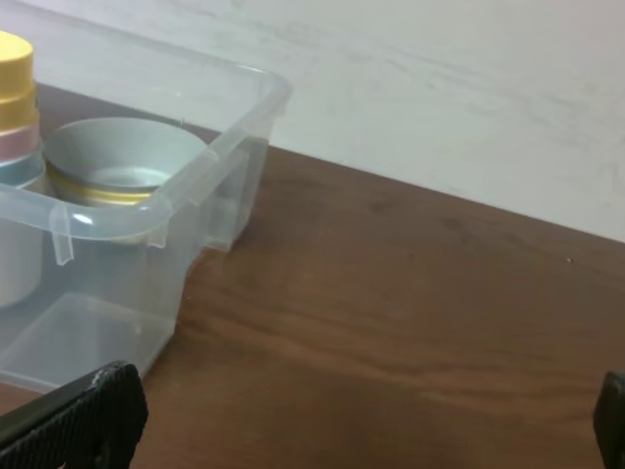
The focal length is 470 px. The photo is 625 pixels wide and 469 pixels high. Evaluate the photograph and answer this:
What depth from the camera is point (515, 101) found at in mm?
526

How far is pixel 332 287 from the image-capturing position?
0.402 m

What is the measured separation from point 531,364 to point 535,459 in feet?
0.298

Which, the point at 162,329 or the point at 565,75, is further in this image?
the point at 565,75

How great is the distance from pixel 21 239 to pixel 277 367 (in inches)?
6.76

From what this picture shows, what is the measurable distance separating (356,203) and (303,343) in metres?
0.236

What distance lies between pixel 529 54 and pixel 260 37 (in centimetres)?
30.6

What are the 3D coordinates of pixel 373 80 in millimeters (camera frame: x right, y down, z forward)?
(73, -181, 551)

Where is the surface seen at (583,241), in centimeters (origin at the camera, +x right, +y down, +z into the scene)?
(34.8, 0.8, 57.2)

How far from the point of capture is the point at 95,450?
86 millimetres

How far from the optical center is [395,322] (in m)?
0.377

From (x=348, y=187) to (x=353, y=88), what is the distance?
11.8 centimetres

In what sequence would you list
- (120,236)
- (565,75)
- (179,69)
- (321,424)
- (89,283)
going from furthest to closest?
(565,75) > (179,69) > (321,424) > (89,283) > (120,236)

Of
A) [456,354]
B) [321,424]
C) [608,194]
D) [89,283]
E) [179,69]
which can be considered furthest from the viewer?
[608,194]

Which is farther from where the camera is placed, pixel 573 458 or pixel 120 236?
pixel 573 458

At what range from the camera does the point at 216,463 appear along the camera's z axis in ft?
0.841

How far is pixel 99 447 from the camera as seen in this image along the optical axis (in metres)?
0.086

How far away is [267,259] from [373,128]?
0.251 m

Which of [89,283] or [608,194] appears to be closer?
[89,283]

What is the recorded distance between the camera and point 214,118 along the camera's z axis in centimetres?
42.8

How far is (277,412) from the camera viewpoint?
288 mm

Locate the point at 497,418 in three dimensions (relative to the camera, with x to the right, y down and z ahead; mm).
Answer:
(127, 126, 311)

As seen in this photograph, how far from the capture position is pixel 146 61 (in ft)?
1.375
